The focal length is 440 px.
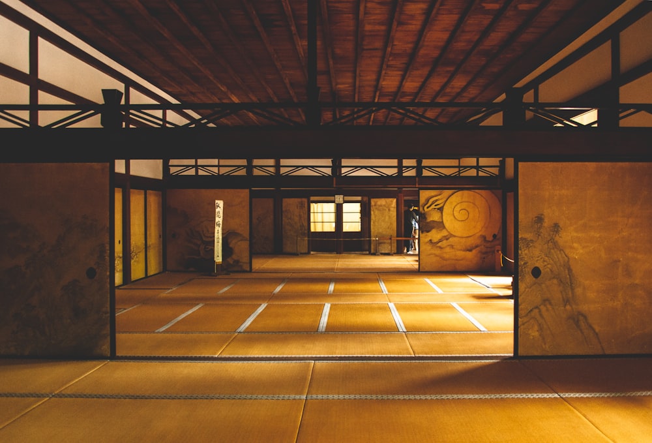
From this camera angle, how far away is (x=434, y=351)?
203 inches

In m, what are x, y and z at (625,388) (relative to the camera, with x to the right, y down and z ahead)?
(2.74, 1.53, 4.04)

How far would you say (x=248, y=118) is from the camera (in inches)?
518

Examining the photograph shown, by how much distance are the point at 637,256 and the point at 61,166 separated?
21.6ft

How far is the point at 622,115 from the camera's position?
6113 mm

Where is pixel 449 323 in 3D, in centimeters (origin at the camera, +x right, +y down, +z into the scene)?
(179, 148, 640)

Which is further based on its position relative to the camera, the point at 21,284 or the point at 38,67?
the point at 38,67

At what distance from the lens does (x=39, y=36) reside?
681cm

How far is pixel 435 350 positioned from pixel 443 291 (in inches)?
164

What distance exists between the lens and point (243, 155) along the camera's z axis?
558 cm

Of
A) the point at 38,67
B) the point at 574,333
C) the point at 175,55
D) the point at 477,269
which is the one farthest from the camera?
the point at 477,269

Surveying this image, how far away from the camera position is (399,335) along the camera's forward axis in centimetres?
580

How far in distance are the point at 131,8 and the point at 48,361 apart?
16.0 ft

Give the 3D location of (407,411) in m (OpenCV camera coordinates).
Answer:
(0.66, 1.55, 3.60)

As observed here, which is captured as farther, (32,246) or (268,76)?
(268,76)

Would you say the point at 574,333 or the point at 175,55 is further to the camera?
the point at 175,55

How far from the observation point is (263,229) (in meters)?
17.2

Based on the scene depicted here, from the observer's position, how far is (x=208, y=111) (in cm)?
1292

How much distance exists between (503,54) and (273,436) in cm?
741

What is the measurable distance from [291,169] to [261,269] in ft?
16.3

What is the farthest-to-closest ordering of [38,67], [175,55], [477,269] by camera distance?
[477,269]
[175,55]
[38,67]

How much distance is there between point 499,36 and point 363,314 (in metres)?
5.00

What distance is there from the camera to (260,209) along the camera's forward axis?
17.1m
